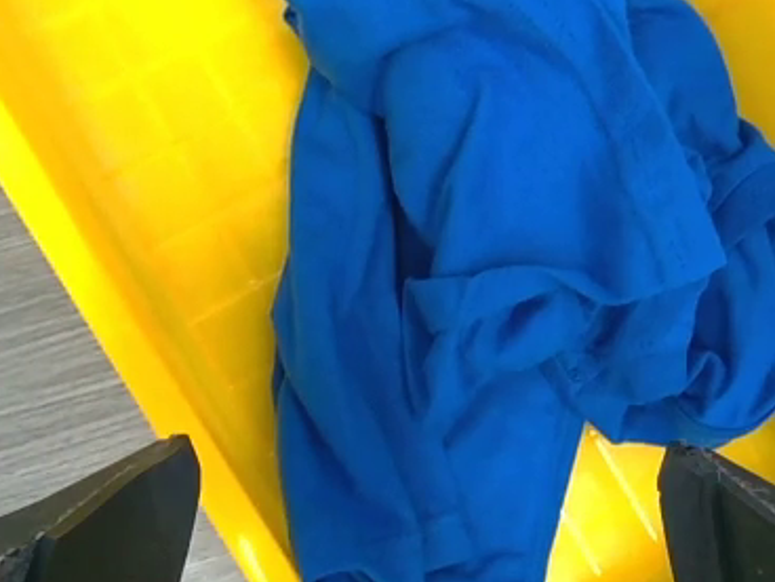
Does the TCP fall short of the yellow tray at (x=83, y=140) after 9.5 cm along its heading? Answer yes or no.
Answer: yes
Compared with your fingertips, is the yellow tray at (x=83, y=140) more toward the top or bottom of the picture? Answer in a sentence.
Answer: The yellow tray at (x=83, y=140) is closer to the top edge than the fingertips.
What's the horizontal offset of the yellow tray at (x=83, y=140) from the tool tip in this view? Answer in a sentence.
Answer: Centering the tool tip on the yellow tray at (x=83, y=140) calls for a sideways translation of 12 cm left.
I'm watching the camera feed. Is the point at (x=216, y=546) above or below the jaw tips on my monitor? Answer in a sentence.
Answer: The point at (x=216, y=546) appears below the jaw tips in the camera image.
